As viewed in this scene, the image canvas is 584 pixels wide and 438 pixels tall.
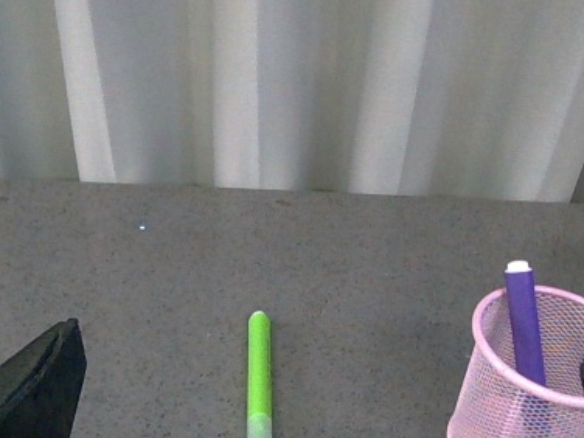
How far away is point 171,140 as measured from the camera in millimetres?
674

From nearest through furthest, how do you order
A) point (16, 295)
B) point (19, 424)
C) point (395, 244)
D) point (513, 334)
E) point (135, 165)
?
point (19, 424)
point (513, 334)
point (16, 295)
point (395, 244)
point (135, 165)

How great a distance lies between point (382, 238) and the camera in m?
0.599

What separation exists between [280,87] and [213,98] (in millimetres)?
72

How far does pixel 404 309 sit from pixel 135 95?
0.334 m

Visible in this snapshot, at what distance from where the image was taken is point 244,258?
55.3 cm

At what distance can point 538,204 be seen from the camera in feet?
2.224

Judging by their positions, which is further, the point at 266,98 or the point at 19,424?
the point at 266,98

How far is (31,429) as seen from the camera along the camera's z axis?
3.18 inches

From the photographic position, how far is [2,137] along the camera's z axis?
0.647 m

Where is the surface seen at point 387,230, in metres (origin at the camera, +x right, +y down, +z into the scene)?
(0.093, 0.011, 0.610)

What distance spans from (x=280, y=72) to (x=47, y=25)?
0.231 m

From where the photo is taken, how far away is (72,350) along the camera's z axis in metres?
0.095

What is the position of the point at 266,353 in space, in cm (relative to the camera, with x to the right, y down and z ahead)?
(-1.8, 9.6, 44.3)

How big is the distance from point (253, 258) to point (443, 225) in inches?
7.91

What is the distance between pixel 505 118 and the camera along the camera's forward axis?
0.665 metres

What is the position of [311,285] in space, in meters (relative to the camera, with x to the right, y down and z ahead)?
(0.016, 0.056, 0.529)

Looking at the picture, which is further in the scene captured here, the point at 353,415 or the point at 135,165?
the point at 135,165

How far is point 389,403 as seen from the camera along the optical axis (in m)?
0.423

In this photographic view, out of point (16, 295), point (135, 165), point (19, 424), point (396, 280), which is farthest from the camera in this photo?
point (135, 165)

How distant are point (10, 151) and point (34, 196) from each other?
79mm

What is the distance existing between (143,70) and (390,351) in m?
0.361
